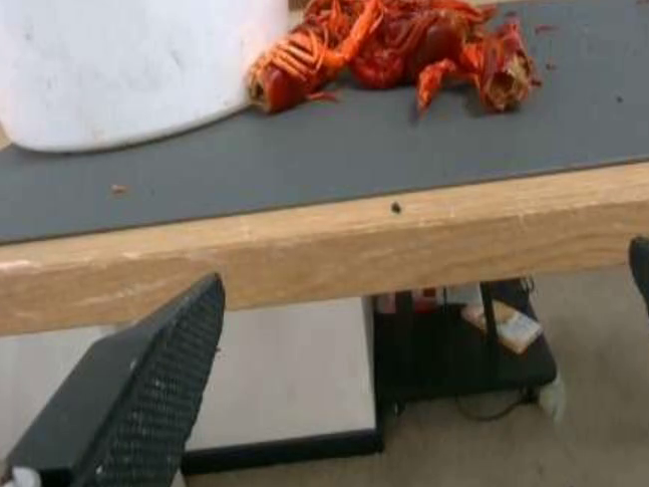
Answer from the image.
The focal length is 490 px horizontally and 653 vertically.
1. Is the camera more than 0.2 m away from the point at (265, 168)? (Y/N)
Y.
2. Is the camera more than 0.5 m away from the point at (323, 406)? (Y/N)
Y.
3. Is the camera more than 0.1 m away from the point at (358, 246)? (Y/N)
Y.
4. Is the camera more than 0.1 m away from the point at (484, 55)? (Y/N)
Y.
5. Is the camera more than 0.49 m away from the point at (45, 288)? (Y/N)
N.
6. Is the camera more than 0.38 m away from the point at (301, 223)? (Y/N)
N.
